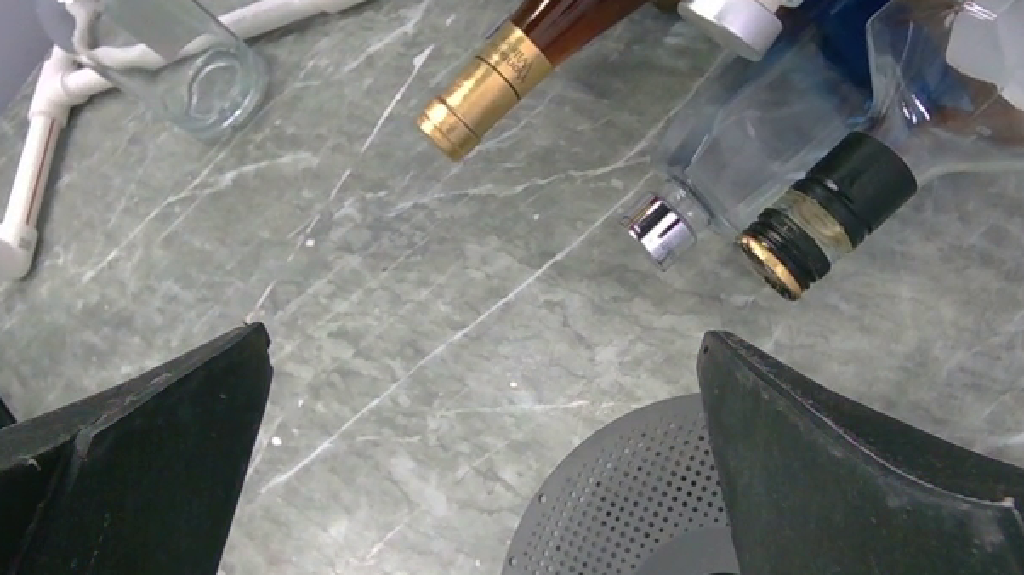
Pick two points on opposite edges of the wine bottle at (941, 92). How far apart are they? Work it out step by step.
Actual size ≈ 6.8 cm
Opposite edges: (880, 12), (999, 169)
Size in the image = √((999 - 880)² + (169 - 12)²) = 197 px
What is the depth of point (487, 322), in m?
0.46
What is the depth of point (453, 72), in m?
0.55
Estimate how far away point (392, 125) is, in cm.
55.2
